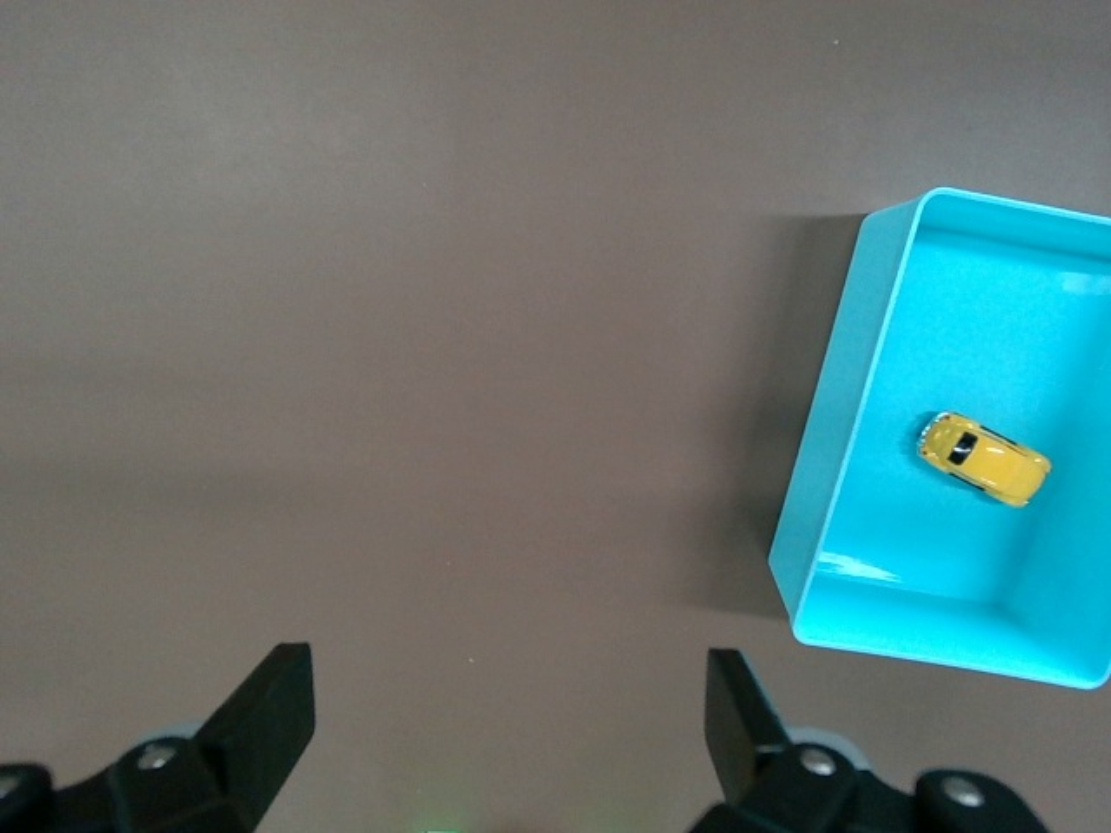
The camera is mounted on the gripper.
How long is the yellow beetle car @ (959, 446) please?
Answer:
In the real world, the longest dimension of the yellow beetle car @ (959, 446) is about 4.0 inches.
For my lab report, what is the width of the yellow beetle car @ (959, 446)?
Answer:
The yellow beetle car @ (959, 446) is roughly 1.8 inches across.
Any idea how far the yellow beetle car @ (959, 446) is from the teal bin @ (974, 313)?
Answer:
Measured point to point, the yellow beetle car @ (959, 446) and the teal bin @ (974, 313) are 4.2 inches apart.
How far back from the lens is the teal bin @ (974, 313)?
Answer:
The z-distance from the camera to the teal bin @ (974, 313) is 20.8 inches.
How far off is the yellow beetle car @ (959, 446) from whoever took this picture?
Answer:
Looking through the camera, the yellow beetle car @ (959, 446) is about 20.6 inches away.
